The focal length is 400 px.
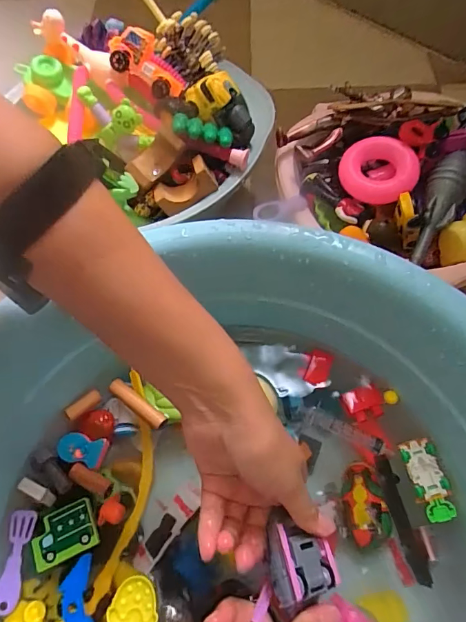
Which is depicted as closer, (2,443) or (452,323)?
(452,323)

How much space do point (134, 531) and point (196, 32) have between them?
51.9 cm

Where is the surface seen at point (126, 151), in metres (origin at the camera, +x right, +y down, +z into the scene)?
(-0.114, -0.172, 0.433)

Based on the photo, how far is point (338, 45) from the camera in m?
0.730

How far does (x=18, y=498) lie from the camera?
325 mm

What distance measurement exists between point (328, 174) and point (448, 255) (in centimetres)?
15.0

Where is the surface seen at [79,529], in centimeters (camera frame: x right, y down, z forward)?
(-11.8, 16.9, 31.0)

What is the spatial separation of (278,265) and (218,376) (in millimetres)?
127

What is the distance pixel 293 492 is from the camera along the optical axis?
0.821ft

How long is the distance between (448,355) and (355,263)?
0.093 meters

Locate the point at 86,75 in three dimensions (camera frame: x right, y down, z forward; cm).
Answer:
(-15.7, -25.3, 43.2)

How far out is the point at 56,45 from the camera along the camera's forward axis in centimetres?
44.9

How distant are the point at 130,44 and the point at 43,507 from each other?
0.445m

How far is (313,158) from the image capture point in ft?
1.423

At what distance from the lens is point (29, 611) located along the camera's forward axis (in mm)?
288

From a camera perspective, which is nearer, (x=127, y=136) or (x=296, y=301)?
(x=296, y=301)

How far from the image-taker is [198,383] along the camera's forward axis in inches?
9.24

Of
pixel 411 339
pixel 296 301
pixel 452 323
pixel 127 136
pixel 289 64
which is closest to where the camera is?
pixel 452 323

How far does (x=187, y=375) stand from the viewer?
0.766 feet

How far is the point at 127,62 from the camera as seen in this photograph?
42.2cm

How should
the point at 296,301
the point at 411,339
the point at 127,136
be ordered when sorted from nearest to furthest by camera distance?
the point at 411,339 → the point at 296,301 → the point at 127,136

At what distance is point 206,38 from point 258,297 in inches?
12.74
